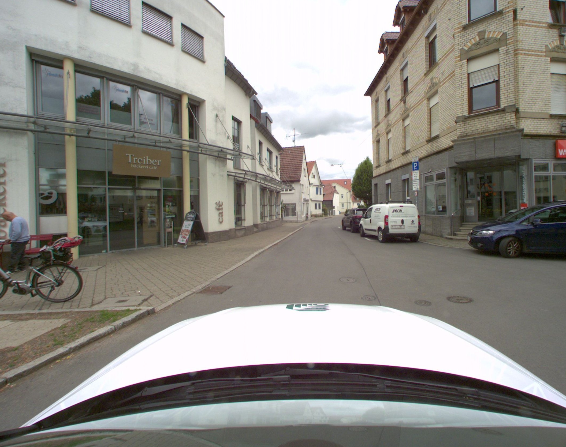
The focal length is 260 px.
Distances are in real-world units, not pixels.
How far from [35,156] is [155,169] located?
124 inches

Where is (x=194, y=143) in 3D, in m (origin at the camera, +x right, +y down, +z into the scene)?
(-3.19, -2.89, 9.62)

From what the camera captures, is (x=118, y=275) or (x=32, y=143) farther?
(x=32, y=143)

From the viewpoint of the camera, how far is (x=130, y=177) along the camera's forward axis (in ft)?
33.5

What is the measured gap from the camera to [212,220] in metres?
12.1

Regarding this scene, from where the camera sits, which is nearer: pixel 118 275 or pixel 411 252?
pixel 118 275

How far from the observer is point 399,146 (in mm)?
16154

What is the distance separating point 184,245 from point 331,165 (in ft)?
80.8

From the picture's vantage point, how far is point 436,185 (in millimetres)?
11855

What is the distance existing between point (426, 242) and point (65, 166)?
13287mm

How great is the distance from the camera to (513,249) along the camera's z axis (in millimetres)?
6981

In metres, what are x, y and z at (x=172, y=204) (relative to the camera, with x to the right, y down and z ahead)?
(-4.57, -0.81, 11.26)

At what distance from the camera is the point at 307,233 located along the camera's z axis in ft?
53.6

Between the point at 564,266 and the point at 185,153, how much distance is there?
12534mm

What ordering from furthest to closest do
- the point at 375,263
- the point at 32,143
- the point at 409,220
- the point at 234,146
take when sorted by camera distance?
the point at 234,146, the point at 409,220, the point at 32,143, the point at 375,263

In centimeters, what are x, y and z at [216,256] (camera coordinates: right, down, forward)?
(-212, 104, 878)

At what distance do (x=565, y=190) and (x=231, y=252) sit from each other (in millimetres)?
12885

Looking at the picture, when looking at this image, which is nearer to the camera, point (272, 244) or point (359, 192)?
point (272, 244)

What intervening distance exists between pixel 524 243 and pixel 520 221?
25.2 inches

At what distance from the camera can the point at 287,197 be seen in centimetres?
3126

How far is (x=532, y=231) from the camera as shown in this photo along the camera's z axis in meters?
6.71

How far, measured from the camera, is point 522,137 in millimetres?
8599

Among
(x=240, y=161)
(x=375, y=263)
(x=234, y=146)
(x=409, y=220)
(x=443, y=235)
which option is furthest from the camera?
(x=240, y=161)
